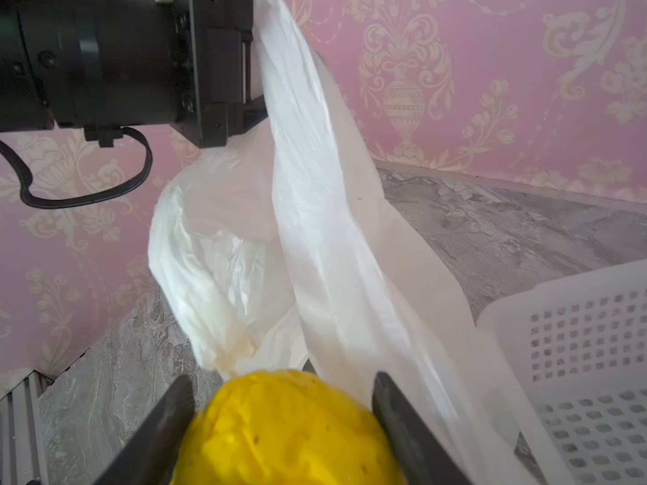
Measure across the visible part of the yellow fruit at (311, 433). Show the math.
True size ~ 5.0 cm
Edges: (186, 433), (384, 433)
Size in pixels = 384 - 186 = 198 px
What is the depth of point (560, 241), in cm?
39.0
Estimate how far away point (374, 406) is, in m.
0.091
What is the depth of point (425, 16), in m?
0.447
